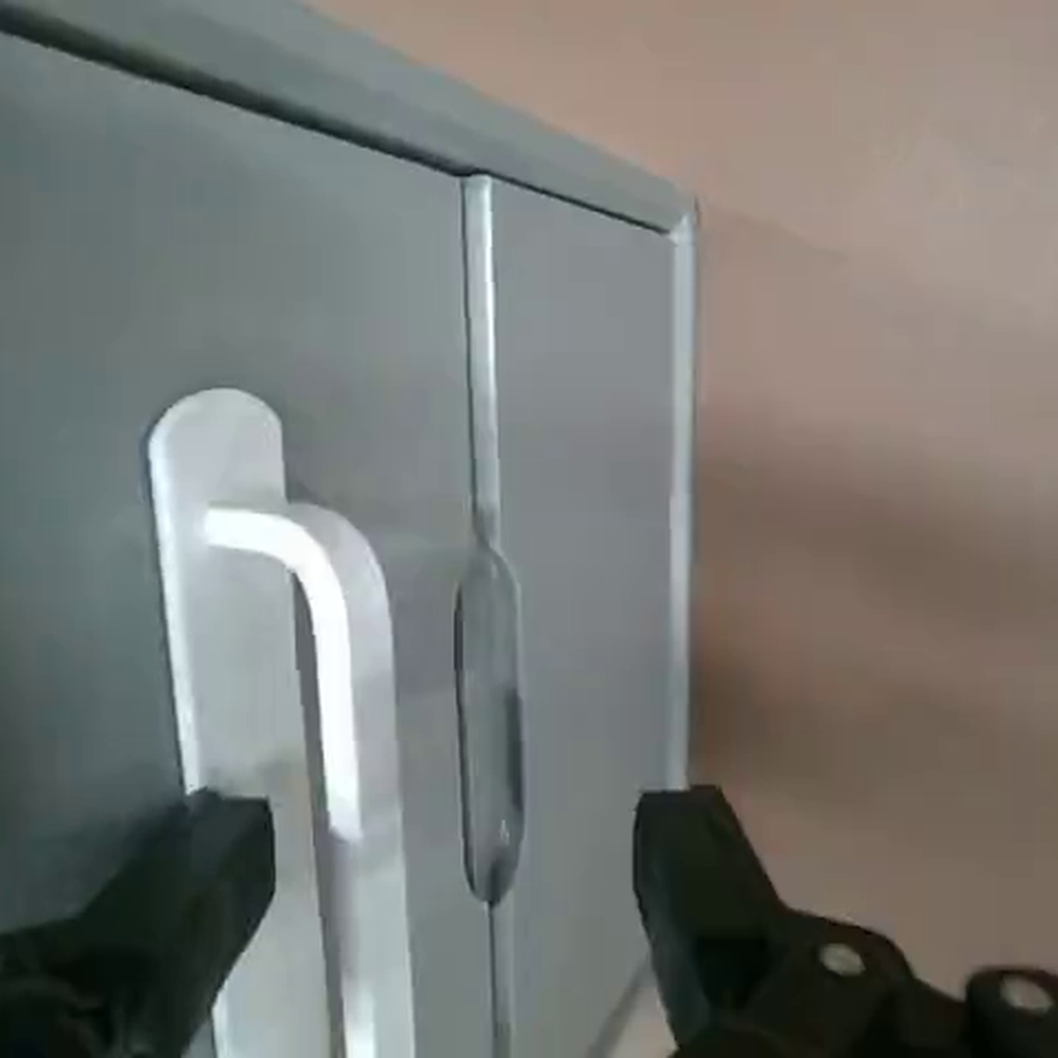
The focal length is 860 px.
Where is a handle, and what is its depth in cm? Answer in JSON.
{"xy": [234, 538], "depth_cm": 14.9}
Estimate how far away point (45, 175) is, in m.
0.126
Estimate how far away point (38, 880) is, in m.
0.131
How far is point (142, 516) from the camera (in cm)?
14.4
